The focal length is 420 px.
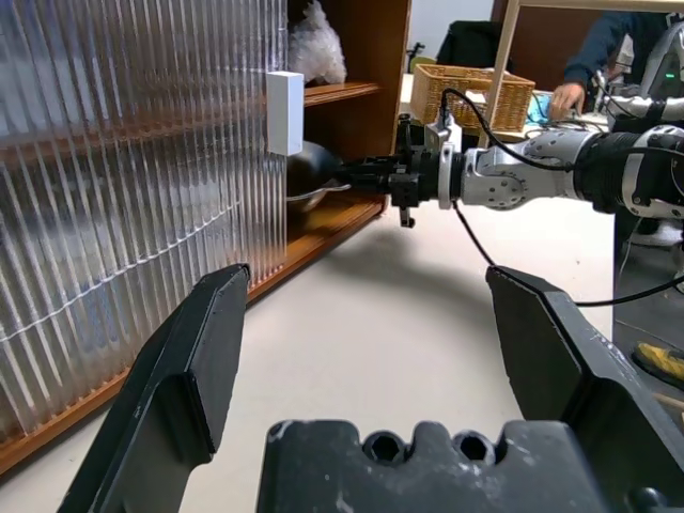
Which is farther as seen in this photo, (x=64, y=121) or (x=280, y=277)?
(x=280, y=277)

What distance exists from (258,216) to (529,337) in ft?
0.926

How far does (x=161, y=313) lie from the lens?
287mm

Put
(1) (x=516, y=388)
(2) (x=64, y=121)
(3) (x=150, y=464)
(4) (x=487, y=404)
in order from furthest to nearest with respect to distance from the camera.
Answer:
1. (4) (x=487, y=404)
2. (2) (x=64, y=121)
3. (1) (x=516, y=388)
4. (3) (x=150, y=464)

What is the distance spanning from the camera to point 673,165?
0.994 feet

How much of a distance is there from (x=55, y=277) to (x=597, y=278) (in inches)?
18.04

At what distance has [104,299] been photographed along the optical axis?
24.6 cm

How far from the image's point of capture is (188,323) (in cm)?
7.7

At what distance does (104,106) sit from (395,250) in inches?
12.81

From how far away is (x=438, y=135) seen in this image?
1.494 feet

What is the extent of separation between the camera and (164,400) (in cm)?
6.7

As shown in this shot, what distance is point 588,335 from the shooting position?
76 mm

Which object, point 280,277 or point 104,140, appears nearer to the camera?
point 104,140

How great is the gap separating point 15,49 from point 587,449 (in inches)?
9.53

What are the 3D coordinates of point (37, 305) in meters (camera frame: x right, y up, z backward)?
(-0.158, -0.024, -0.216)

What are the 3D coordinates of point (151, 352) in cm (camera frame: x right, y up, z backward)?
(-3.3, -1.6, -7.1)

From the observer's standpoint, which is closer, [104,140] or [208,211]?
[104,140]

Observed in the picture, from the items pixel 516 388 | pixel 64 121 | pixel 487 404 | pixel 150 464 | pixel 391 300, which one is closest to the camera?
pixel 150 464

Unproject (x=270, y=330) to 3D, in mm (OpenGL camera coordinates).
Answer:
(-59, -59, -348)

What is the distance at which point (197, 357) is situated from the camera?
0.071m

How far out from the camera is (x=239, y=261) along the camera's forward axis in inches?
13.50

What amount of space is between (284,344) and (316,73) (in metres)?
0.280

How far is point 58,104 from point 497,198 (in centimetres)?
35.4
